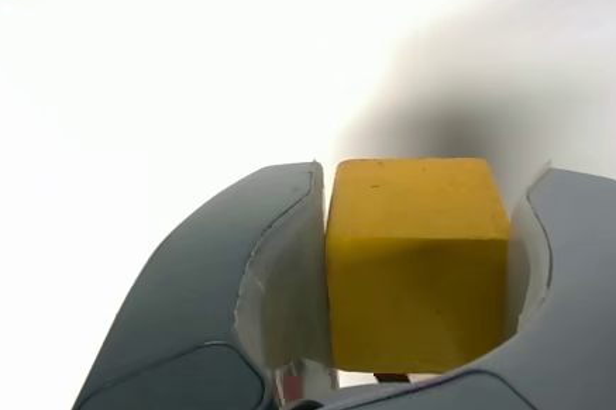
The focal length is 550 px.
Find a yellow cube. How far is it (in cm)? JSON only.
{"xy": [430, 292], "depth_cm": 11.2}
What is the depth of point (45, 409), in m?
0.356
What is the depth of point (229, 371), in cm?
7.2
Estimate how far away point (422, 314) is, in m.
0.115
